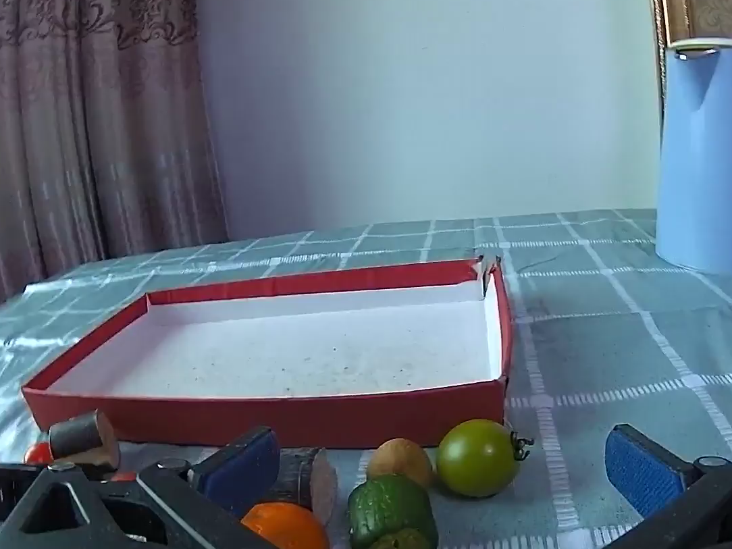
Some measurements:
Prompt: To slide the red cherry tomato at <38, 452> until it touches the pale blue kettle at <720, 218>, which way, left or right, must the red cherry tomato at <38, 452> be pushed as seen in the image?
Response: right

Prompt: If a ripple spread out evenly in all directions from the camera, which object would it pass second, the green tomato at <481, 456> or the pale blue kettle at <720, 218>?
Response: the pale blue kettle

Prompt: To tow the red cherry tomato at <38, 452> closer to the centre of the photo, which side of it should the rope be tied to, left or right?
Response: right

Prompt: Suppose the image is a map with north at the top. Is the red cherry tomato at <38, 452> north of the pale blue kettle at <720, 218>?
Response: no

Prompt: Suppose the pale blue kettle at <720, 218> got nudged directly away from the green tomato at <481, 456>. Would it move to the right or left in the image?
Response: right

